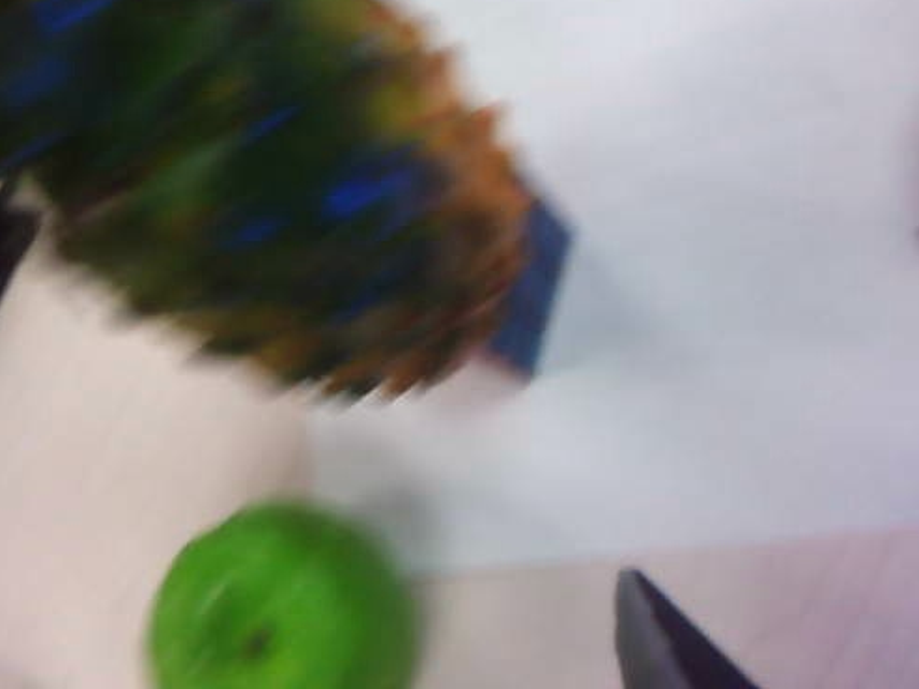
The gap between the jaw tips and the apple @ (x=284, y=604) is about 15.3 centimetres.
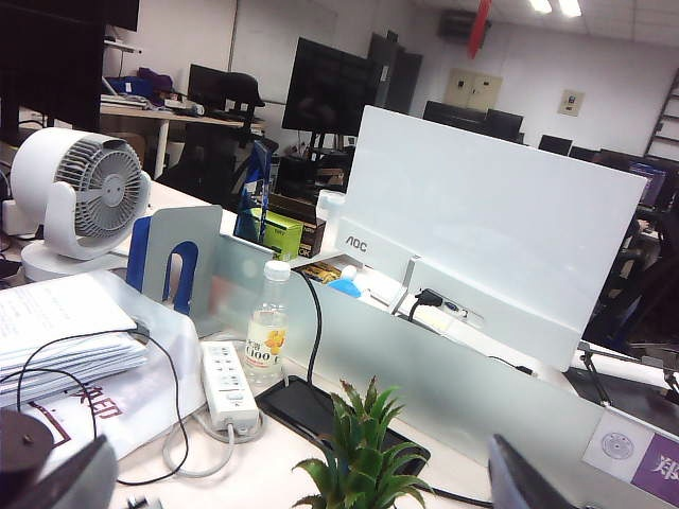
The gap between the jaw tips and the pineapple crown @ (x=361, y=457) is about 24.9 centimetres.
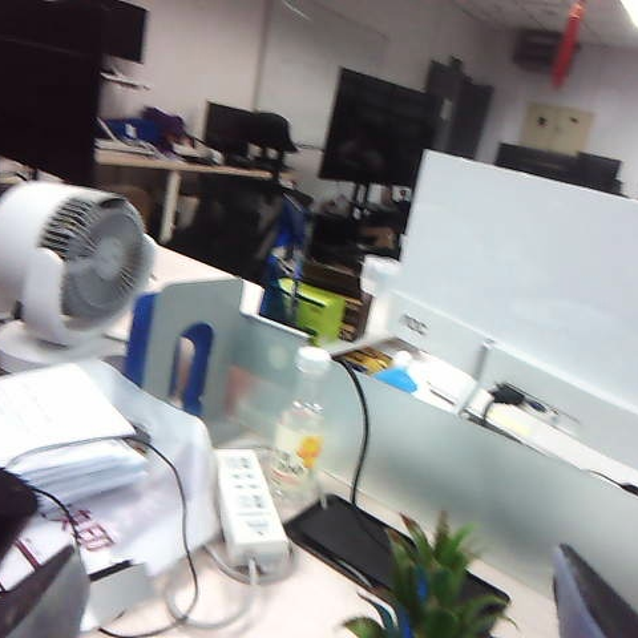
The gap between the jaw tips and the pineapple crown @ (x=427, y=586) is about 23.5 centimetres.
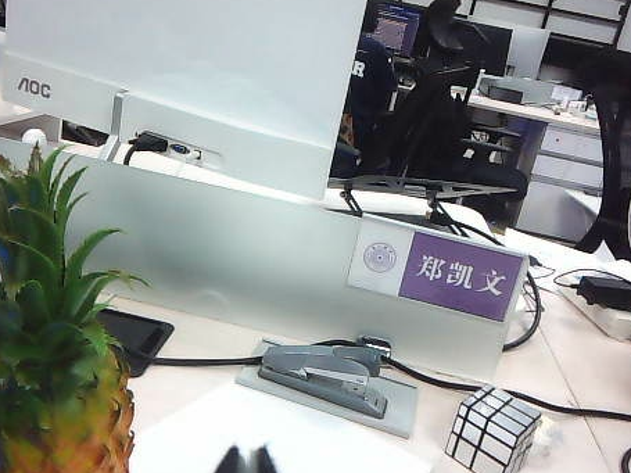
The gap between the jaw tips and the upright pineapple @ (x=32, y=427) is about 24.8 centimetres.
